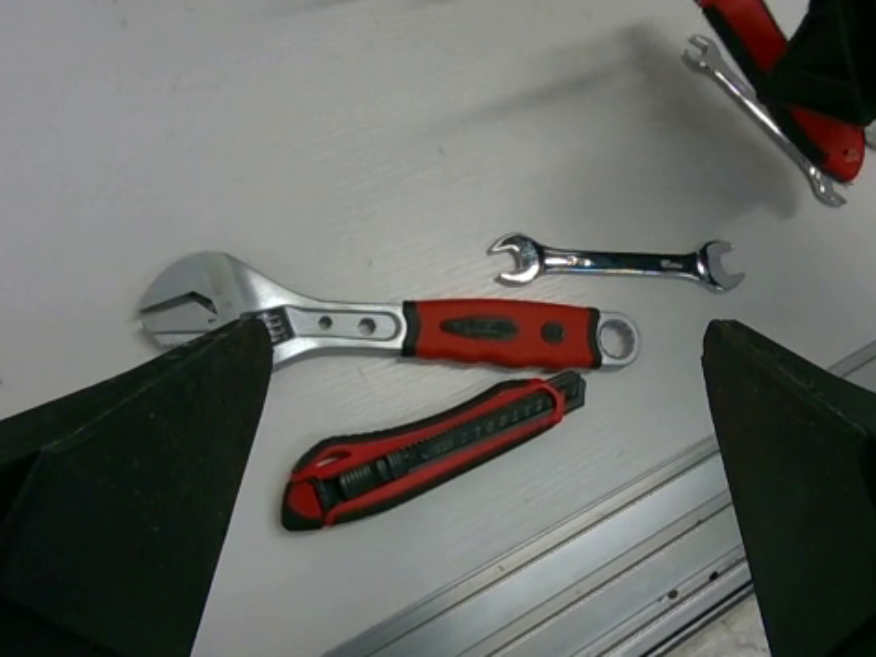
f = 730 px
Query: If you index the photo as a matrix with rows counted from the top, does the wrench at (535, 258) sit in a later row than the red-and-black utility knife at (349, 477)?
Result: No.
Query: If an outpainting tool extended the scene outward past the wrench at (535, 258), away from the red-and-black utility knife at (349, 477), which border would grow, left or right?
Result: Right.
